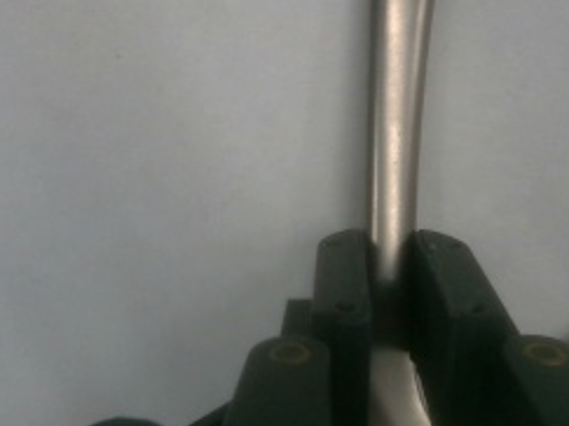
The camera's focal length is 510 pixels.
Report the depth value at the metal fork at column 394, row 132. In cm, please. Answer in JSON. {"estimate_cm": 9.4}
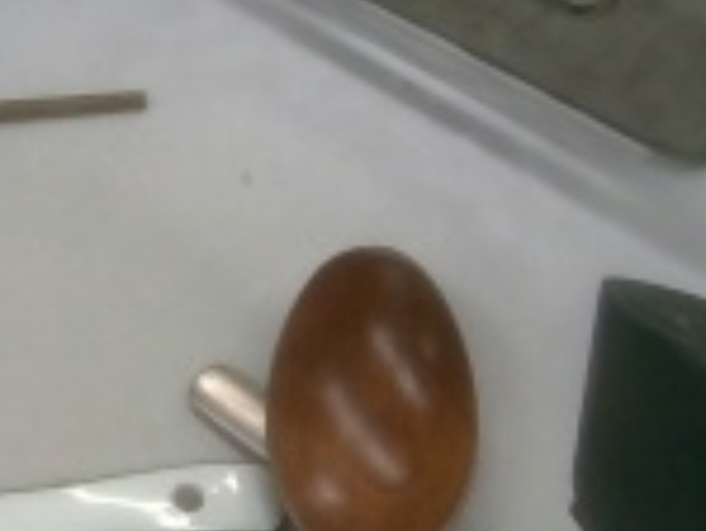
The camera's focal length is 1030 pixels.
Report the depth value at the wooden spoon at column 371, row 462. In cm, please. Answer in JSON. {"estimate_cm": 19.8}
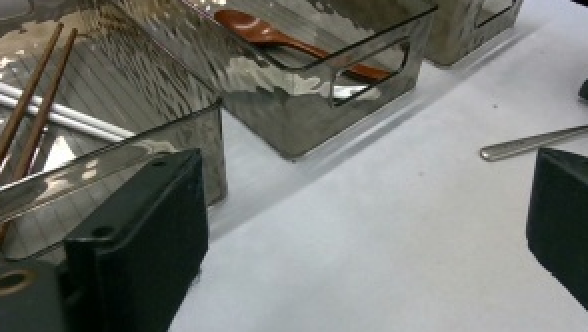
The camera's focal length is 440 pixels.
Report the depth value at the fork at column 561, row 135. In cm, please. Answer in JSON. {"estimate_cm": 32.8}
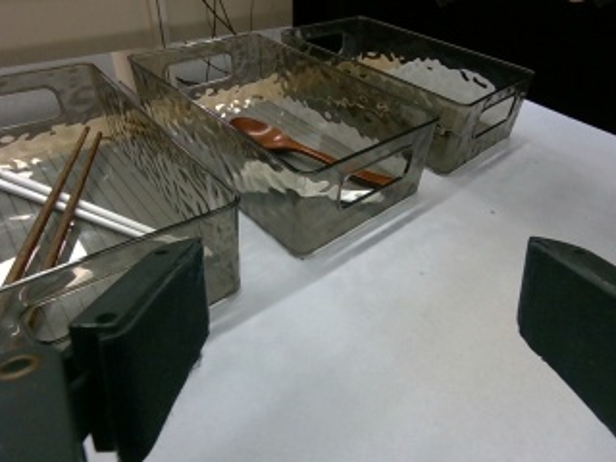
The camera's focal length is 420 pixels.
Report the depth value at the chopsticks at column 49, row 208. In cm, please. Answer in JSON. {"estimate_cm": 32.3}
